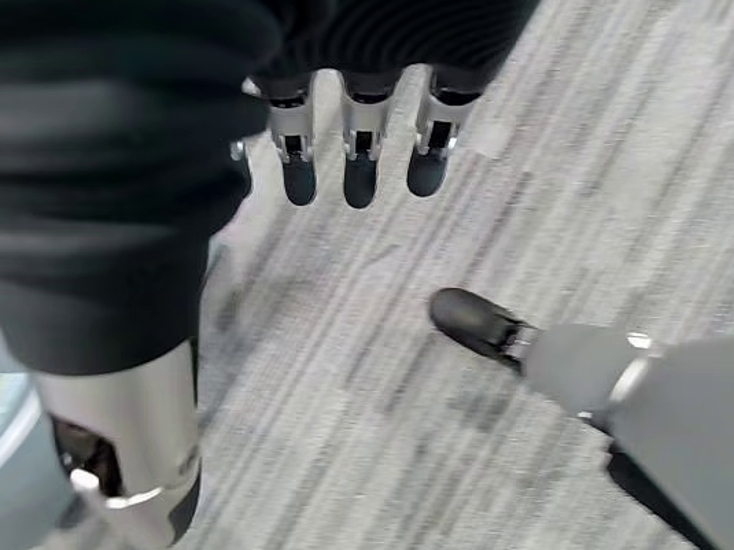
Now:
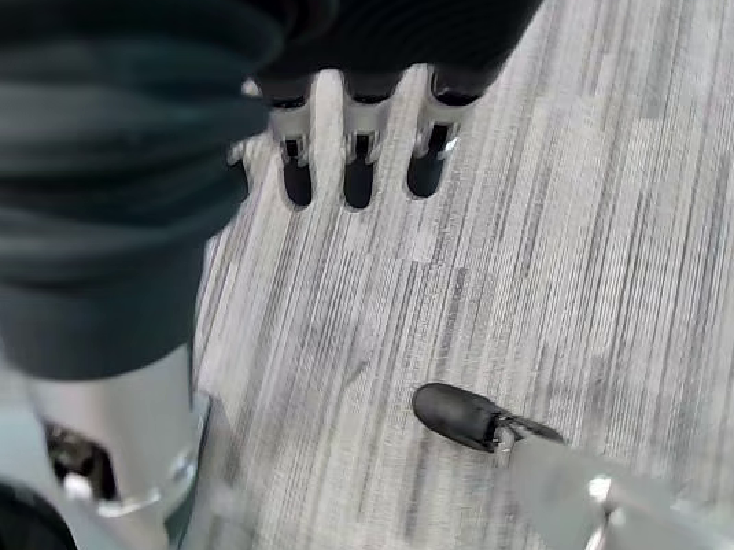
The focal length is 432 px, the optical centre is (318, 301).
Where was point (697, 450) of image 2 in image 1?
hidden
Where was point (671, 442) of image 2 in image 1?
hidden
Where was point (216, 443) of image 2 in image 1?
[215, 286]
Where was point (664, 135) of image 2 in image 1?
out of view
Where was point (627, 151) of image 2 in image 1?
out of view
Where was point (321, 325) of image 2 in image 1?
hidden
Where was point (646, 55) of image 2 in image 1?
out of view
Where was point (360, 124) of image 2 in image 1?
on the gripper
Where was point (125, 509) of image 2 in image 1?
on the gripper
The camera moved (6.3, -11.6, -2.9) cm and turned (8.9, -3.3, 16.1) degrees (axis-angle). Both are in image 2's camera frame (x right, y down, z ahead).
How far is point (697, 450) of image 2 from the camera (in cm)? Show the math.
In image 1: hidden, so can't triangulate
Depth ≈ 50.7 cm
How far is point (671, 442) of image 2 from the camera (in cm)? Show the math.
In image 1: hidden, so can't triangulate
Depth ≈ 51.8 cm
